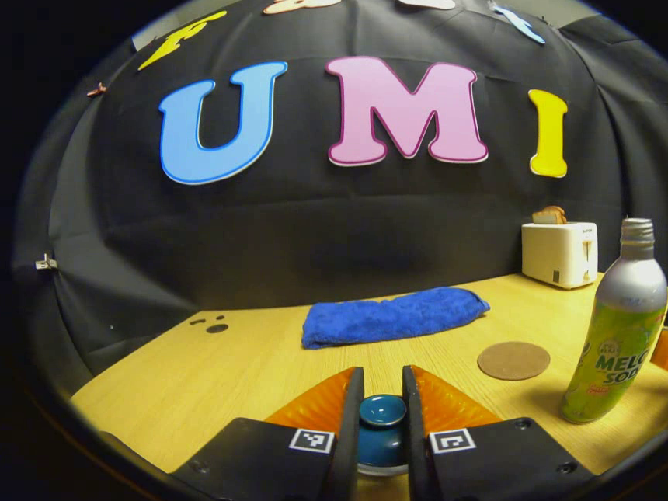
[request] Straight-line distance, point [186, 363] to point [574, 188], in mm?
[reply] 1101 millimeters or so.
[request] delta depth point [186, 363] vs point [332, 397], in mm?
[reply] Roughly 244 millimeters.
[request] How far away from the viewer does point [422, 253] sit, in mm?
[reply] About 554 millimeters from the camera.
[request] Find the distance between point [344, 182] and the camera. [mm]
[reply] It's about 506 millimeters away.
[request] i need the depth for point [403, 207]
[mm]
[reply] Point [403, 207] sits about 521 millimeters away.
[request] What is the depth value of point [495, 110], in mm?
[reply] Roughly 437 millimeters from the viewpoint.
